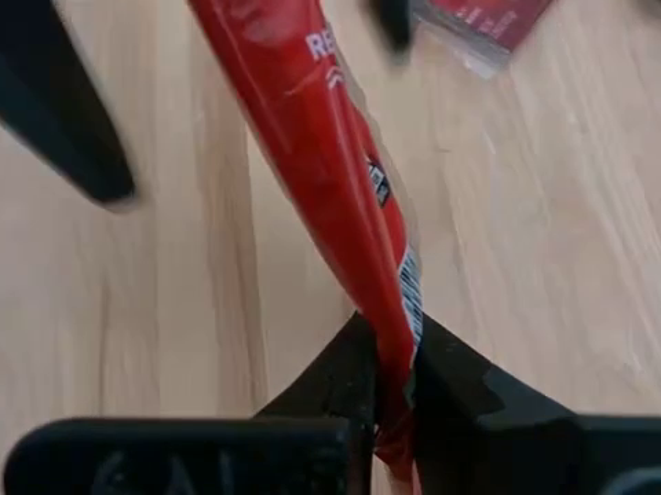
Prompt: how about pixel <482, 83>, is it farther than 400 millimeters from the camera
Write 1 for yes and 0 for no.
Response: 0

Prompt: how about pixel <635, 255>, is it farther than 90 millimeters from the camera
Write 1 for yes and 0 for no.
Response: 1

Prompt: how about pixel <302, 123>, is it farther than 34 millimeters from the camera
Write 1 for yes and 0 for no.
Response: 1

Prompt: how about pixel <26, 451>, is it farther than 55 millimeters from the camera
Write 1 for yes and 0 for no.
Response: 0

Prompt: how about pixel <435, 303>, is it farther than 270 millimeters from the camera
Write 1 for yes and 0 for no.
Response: 0

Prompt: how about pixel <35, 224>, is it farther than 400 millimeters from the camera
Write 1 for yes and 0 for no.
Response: 0

